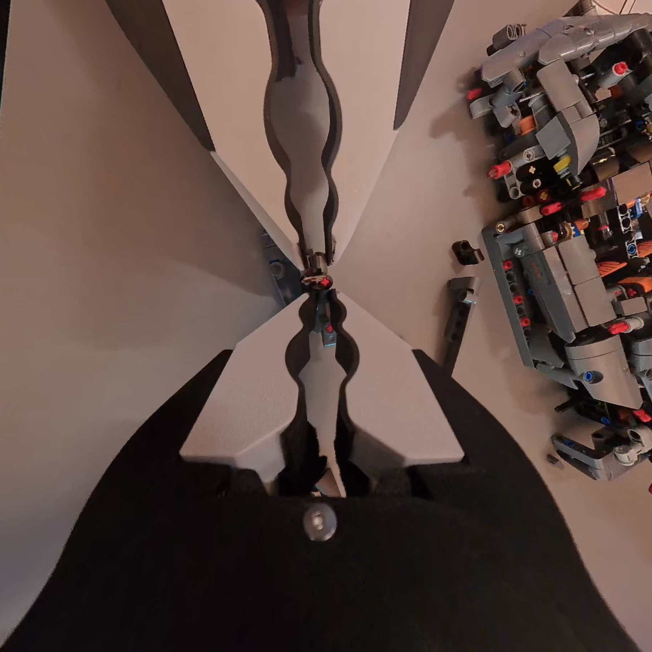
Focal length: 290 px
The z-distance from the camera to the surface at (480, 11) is 6.9 inches.
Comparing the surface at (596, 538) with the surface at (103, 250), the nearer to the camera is the surface at (103, 250).
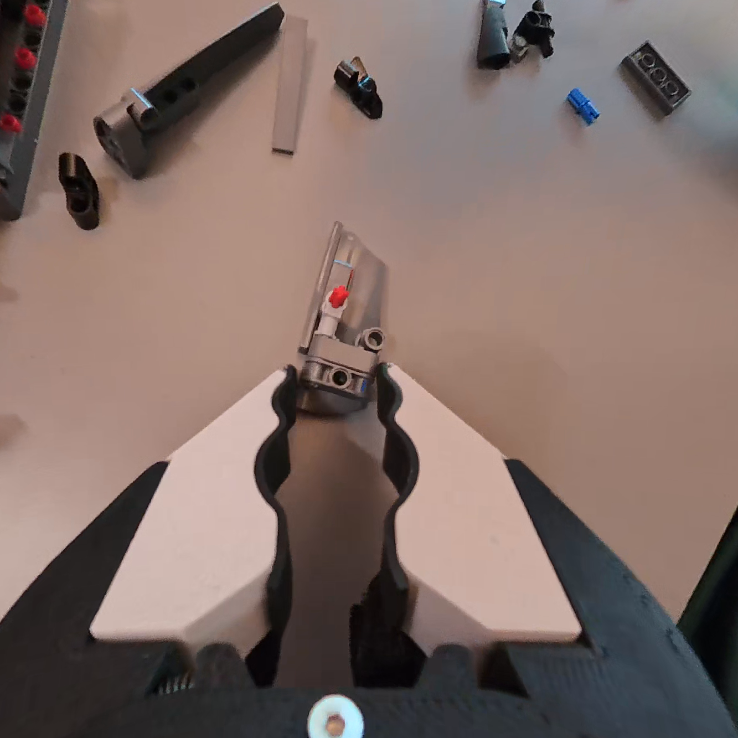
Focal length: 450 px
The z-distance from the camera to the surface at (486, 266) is 7.3 inches.
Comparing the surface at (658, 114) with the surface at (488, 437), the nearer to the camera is the surface at (488, 437).
